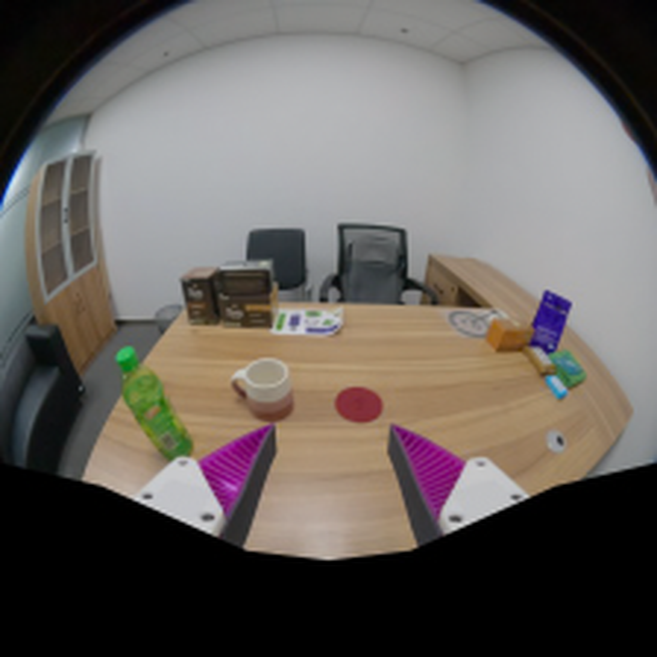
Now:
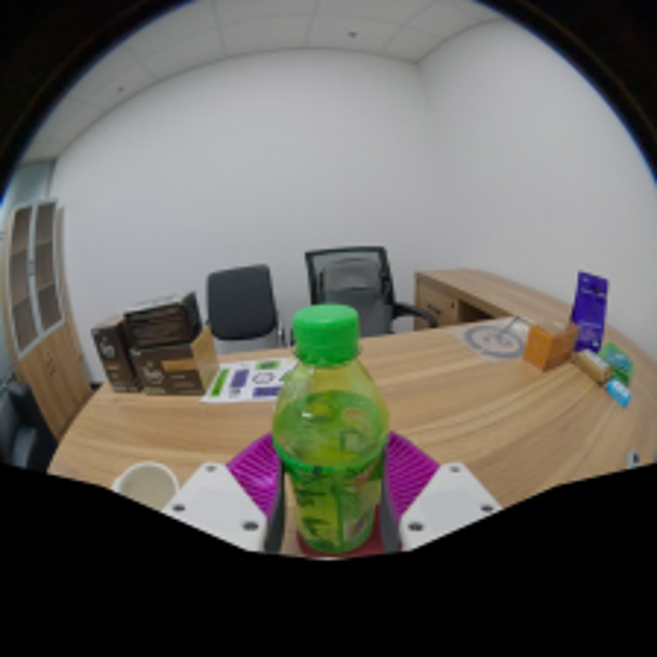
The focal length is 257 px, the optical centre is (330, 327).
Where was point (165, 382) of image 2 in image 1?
[243, 319]
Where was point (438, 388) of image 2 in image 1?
[419, 344]
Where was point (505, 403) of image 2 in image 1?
[460, 362]
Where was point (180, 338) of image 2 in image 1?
[261, 290]
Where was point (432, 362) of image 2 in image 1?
[420, 328]
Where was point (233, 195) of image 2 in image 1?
[278, 163]
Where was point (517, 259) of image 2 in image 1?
[517, 262]
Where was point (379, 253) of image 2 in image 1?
[400, 234]
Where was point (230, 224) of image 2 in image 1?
[272, 189]
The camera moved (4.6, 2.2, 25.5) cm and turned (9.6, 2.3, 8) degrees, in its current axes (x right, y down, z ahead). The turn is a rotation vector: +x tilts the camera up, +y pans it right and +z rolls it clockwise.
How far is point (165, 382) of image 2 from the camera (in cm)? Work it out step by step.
Same point in image 1: (243, 319)
Lens distortion: too large to triangulate
Depth ≈ 38.0 cm
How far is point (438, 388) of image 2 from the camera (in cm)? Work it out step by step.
Same point in image 1: (419, 344)
Lens distortion: too large to triangulate
Depth ≈ 37.3 cm
